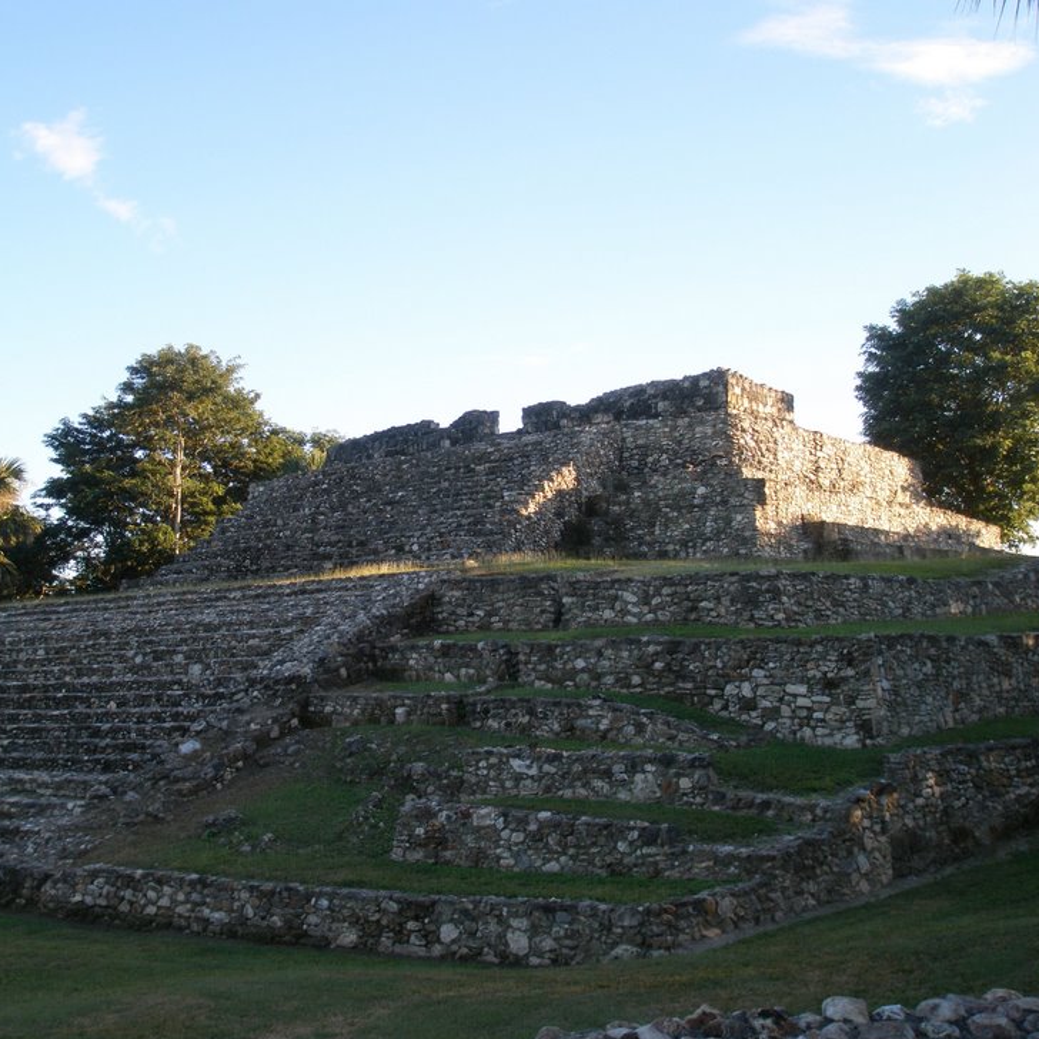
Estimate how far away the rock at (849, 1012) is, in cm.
535.2
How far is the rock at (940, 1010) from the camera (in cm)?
523.4
